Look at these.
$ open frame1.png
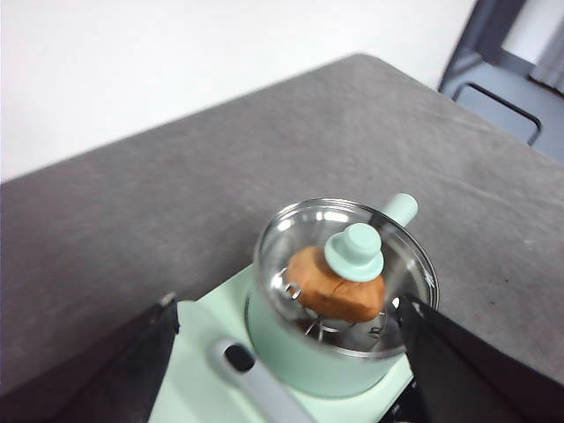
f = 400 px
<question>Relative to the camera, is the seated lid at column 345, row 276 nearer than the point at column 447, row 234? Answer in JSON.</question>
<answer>{"result": true}</answer>
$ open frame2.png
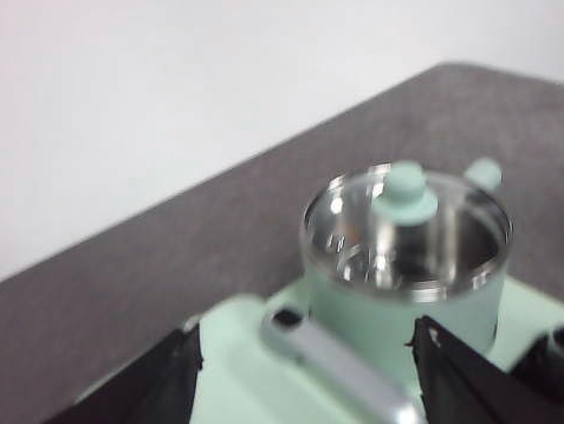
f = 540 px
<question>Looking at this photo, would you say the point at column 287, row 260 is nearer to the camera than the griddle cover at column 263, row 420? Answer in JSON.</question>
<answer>{"result": false}</answer>
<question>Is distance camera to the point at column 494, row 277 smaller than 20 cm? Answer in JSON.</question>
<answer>{"result": false}</answer>
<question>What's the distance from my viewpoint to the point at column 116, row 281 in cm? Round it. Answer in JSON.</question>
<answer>{"result_cm": 62}</answer>
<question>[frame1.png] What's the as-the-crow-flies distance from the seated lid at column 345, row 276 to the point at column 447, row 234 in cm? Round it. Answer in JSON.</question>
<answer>{"result_cm": 34}</answer>
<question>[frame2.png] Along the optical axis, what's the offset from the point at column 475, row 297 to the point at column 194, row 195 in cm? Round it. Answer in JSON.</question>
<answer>{"result_cm": 39}</answer>
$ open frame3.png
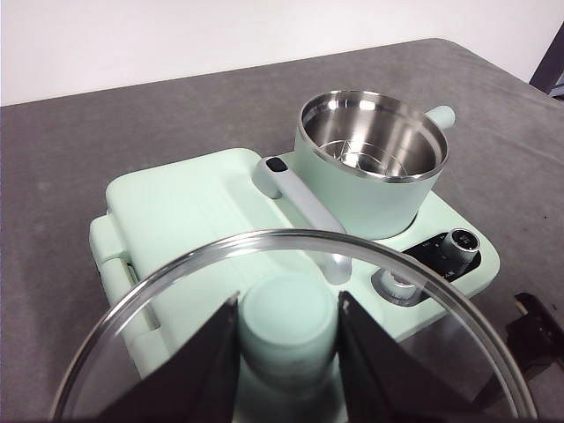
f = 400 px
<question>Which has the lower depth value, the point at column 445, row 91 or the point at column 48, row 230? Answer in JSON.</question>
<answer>{"result": "point at column 48, row 230"}</answer>
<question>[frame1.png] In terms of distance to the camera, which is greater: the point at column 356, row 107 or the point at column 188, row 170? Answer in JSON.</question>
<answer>{"result": "point at column 356, row 107"}</answer>
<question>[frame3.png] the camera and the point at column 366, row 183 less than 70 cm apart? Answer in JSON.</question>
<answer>{"result": true}</answer>
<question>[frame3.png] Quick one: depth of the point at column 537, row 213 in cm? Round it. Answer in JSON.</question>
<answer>{"result_cm": 58}</answer>
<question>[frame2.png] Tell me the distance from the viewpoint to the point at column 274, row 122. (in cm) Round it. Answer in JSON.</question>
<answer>{"result_cm": 84}</answer>
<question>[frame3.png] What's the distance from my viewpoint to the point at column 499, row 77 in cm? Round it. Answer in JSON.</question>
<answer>{"result_cm": 90}</answer>
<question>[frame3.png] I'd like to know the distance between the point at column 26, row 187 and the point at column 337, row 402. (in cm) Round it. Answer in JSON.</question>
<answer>{"result_cm": 50}</answer>
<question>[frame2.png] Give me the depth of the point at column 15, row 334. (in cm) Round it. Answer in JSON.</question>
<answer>{"result_cm": 57}</answer>
